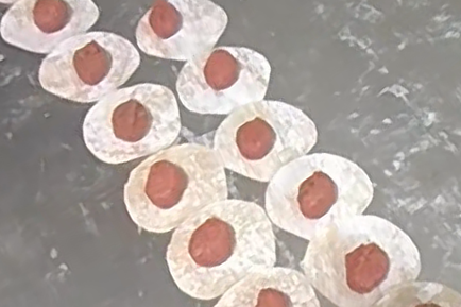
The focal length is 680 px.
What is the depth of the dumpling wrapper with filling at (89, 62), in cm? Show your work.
Edges: (39, 67), (138, 67)
True span ≈ 9.4 cm
Apparent span = 138 − 39 = 99 px
Distance = focal length × true span / apparent span = 680 × 9.4 / 99 = 64.6 cm
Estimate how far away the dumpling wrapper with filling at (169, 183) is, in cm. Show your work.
Edges: (128, 213), (219, 157)
True span ≈ 9.1 cm
Apparent span = √((219 − 128)² + (213 − 157)²) = 107 px
Distance = focal length × true span / apparent span = 680 × 9.1 / 107 = 57.8 cm
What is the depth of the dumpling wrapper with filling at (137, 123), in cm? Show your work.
Edges: (82, 137), (179, 109)
True span ≈ 9.0 cm
Apparent span = √((179 − 82)² + (137 − 109)²) = 101 px
Distance = focal length × true span / apparent span = 680 × 9.0 / 101 = 60.6 cm
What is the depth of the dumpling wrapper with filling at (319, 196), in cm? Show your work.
Edges: (268, 216), (363, 170)
True span ≈ 9.0 cm
Apparent span = √((363 − 268)² + (216 − 170)²) = 106 px
Distance = focal length × true span / apparent span = 680 × 9.0 / 106 = 57.7 cm
